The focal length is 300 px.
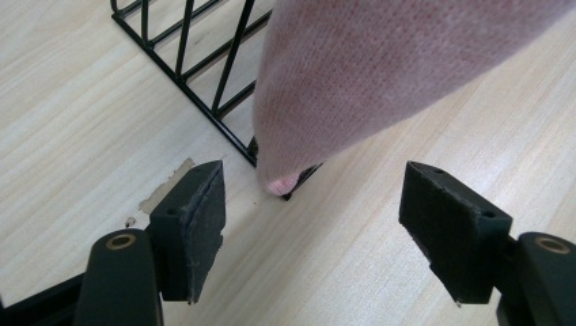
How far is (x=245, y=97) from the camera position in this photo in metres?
0.185

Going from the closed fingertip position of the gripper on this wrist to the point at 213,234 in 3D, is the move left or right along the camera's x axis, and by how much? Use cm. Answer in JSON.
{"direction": "left", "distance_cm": 3.3}

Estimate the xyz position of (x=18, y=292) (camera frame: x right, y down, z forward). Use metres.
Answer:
(-0.138, 0.066, 0.150)

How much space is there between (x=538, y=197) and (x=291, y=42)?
0.199 m

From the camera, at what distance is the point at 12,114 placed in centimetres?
17.3

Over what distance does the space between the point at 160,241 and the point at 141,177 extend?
11.4 centimetres

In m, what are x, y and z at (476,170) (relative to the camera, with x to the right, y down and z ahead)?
(0.119, 0.005, 0.186)

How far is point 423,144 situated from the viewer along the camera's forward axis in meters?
0.187

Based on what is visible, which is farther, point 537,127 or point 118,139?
point 537,127

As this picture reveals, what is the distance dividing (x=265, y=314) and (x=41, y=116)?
0.174 metres

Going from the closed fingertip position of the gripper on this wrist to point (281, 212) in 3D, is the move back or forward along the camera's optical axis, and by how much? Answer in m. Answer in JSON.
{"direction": "forward", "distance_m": 0.057}

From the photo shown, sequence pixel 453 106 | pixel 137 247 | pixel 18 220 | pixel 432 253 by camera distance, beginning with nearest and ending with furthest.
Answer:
pixel 137 247, pixel 432 253, pixel 18 220, pixel 453 106

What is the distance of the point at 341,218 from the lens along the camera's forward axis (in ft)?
0.565

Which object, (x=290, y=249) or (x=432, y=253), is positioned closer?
(x=432, y=253)

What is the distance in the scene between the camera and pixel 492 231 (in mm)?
67

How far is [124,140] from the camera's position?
6.82 inches

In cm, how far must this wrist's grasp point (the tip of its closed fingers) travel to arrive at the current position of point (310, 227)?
6.3

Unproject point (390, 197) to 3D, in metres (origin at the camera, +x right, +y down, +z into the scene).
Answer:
(0.062, 0.021, 0.177)

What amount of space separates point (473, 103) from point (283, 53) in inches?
6.86

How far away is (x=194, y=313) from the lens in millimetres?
154

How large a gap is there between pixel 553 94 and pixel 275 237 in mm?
215

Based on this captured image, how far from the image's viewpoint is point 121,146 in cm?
17.2

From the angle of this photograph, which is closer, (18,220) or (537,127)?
(18,220)

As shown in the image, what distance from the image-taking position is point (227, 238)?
16.5 centimetres

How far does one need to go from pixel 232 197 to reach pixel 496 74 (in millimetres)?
198

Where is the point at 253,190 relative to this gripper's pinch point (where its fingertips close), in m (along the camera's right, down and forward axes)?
(-0.030, 0.009, 0.058)

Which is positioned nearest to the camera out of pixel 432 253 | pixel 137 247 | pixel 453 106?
pixel 137 247
